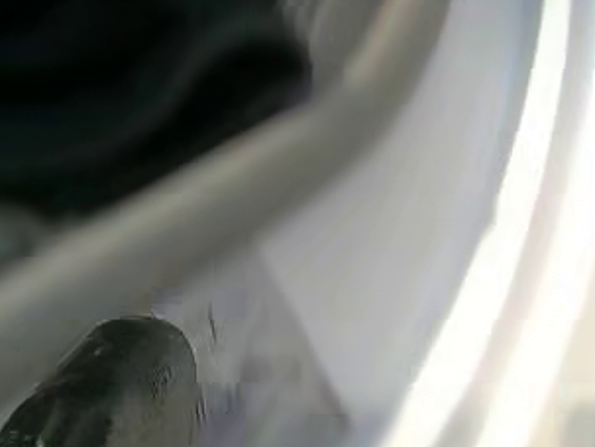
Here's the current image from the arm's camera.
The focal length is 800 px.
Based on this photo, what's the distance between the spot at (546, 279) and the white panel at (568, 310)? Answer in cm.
0.9 centimetres
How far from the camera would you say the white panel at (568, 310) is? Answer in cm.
18.5 centimetres
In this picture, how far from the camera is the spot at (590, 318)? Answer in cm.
18.3 centimetres
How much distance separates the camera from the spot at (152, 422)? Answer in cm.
8.0 centimetres
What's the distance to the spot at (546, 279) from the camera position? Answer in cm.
18.9 centimetres
